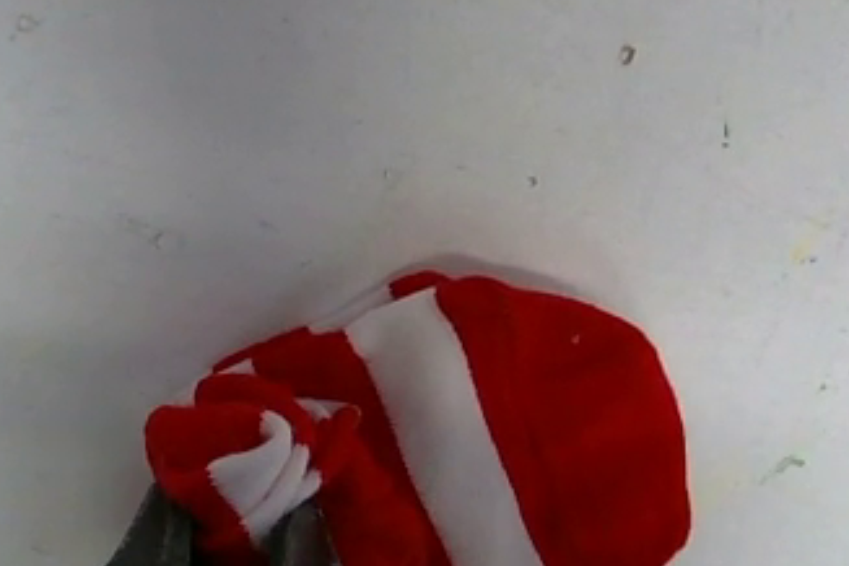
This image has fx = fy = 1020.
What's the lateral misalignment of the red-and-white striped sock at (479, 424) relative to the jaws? right 3.7cm
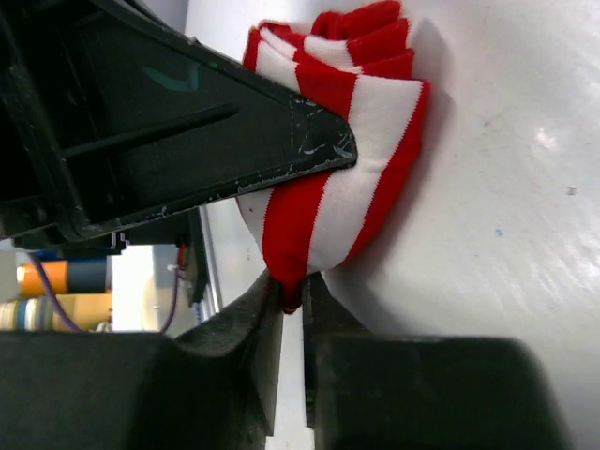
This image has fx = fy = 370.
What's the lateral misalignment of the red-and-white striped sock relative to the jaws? right 0.7cm
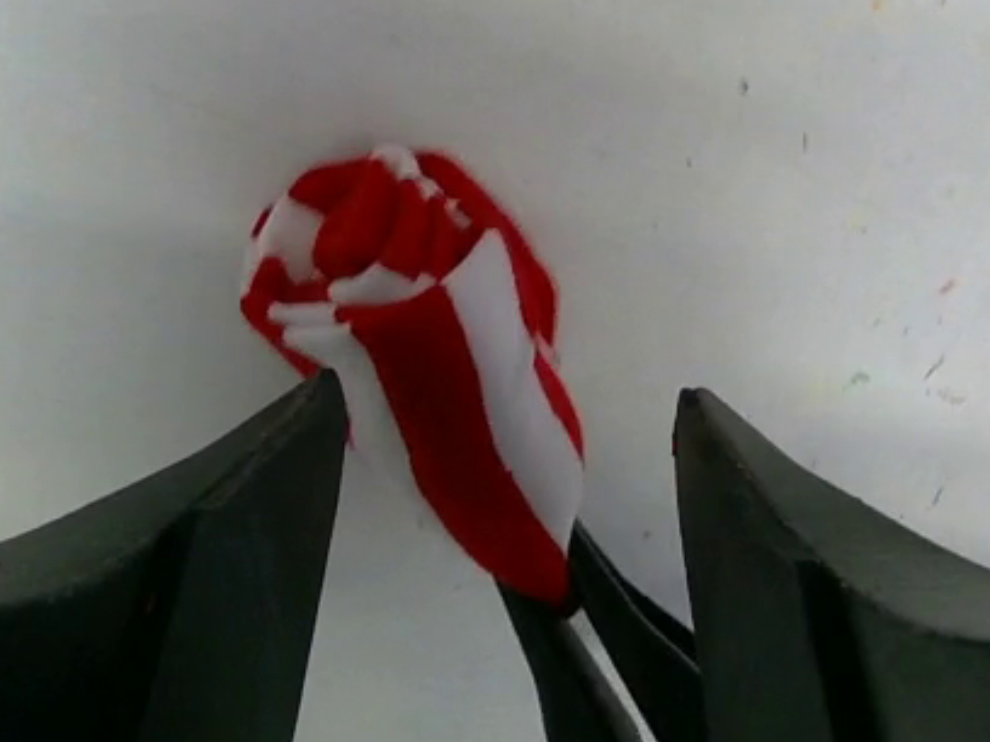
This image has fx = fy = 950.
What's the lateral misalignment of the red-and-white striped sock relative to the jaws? left 1.5cm
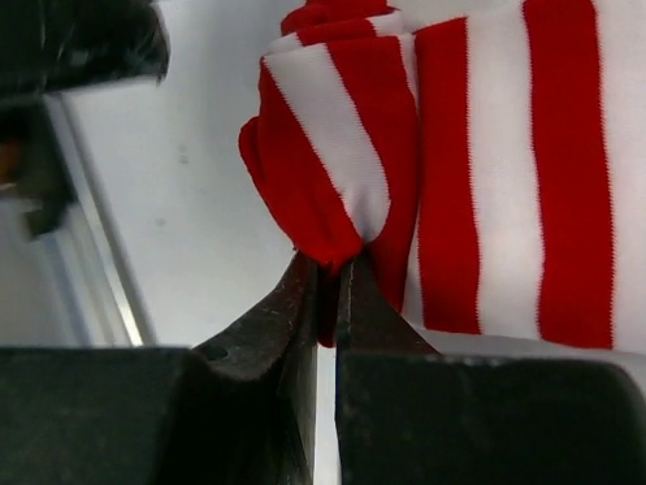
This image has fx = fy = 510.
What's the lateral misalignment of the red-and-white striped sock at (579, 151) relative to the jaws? right 5.4cm
